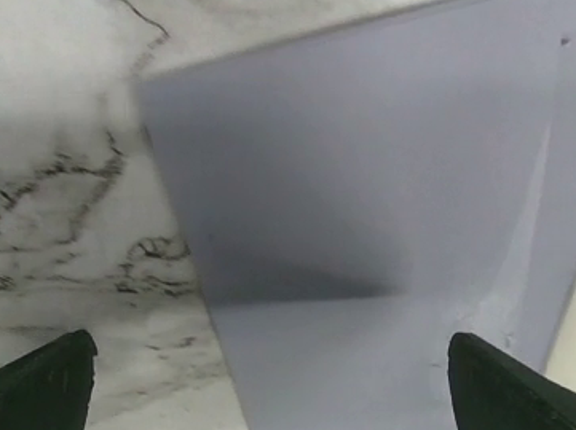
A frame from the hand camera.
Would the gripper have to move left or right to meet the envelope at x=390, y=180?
Right.

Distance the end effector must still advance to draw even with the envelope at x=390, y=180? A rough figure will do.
Roughly 3 cm ahead of the tips.

